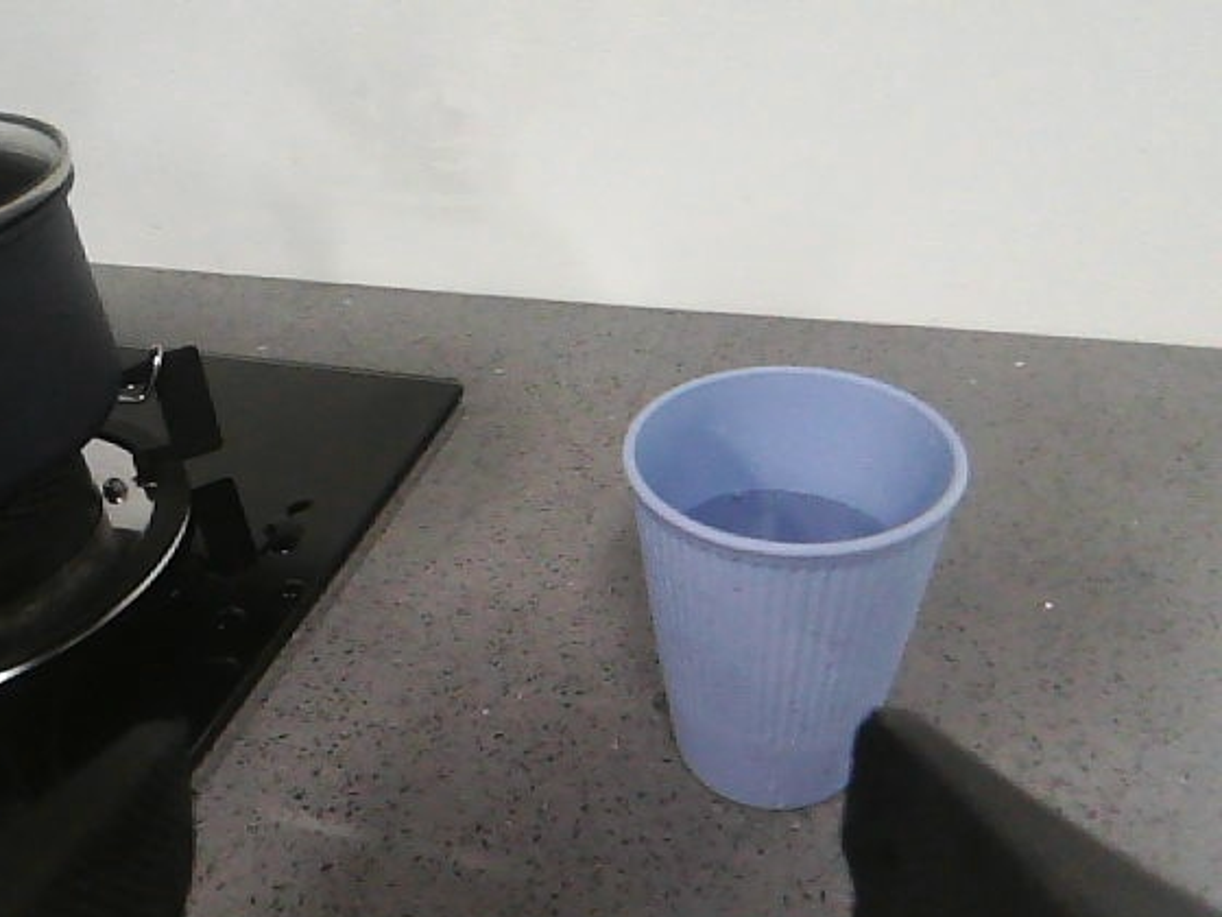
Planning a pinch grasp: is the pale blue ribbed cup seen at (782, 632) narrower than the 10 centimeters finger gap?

yes

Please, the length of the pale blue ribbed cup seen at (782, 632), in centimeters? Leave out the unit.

11.9

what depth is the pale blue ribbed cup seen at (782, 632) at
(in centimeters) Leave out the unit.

25.3

